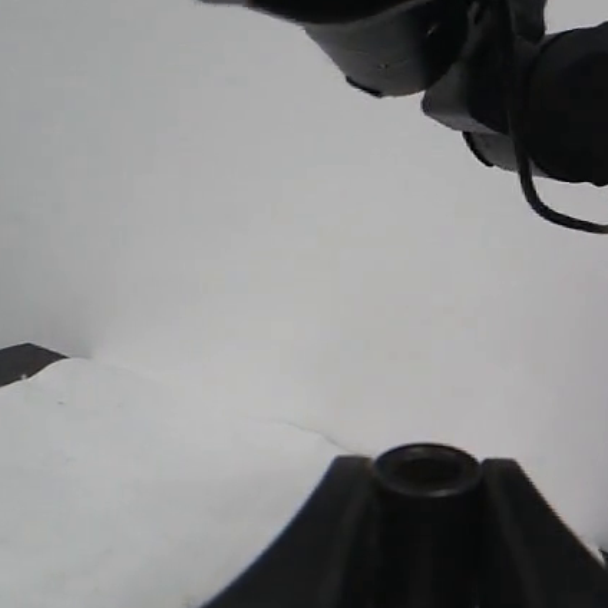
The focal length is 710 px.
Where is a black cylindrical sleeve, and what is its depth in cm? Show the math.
Location: (423, 584)
Edges: (374, 562), (476, 564)
Apparent size = √((476 − 374)² + (564 − 562)²) = 102 px
Actual size ≈ 1.5 cm
Depth = focal length × actual size ÷ apparent size = 710 × 1.5 ÷ 102 = 10.4 cm
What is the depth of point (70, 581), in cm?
44.3
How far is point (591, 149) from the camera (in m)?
0.287
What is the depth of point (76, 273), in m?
0.776
